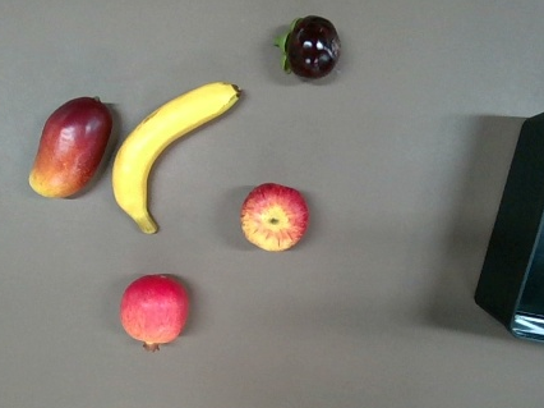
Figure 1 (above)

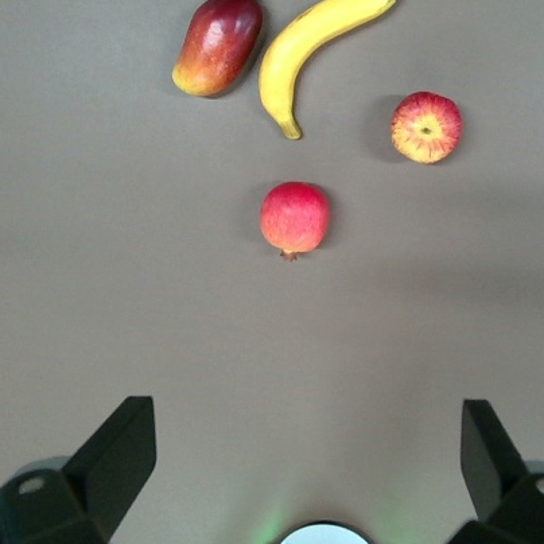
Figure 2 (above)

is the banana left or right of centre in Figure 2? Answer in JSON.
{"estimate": "right"}
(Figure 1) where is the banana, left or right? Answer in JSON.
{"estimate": "left"}
